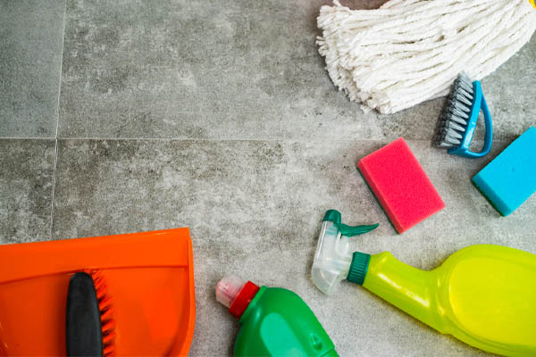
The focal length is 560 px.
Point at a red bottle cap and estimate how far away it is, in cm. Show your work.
Position in the image: (243, 299)
Edges: (233, 315), (254, 284)
Apparent size = sqrt((254 - 233)^2 + (315 - 284)^2) = 37 px
Actual size: about 4.0 cm
Distance = focal length * actual size / apparent size = 560 * 4.0 / 37 = 60.5 cm
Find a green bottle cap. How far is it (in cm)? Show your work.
Position in the image: (358, 268)
Edges: (354, 282), (363, 253)
Apparent size = sqrt((363 - 354)^2 + (282 - 253)^2) = 30 px
Actual size: about 3.4 cm
Distance = focal length * actual size / apparent size = 560 * 3.4 / 30 = 63.5 cm
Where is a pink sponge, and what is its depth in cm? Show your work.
Position in the image: (400, 185)
Edges: (377, 150), (423, 220)
Apparent size = sqrt((423 - 377)^2 + (220 - 150)^2) = 84 px
Actual size: about 9.5 cm
Distance = focal length * actual size / apparent size = 560 * 9.5 / 84 = 63.3 cm
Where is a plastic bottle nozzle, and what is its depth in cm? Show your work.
Position in the image: (334, 252)
Edges: (322, 292), (339, 212)
Apparent size = sqrt((339 - 322)^2 + (292 - 212)^2) = 82 px
Actual size: about 9.1 cm
Distance = focal length * actual size / apparent size = 560 * 9.1 / 82 = 62.1 cm
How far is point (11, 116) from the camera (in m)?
0.65
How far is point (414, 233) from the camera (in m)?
0.66
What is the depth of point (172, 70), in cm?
67.0
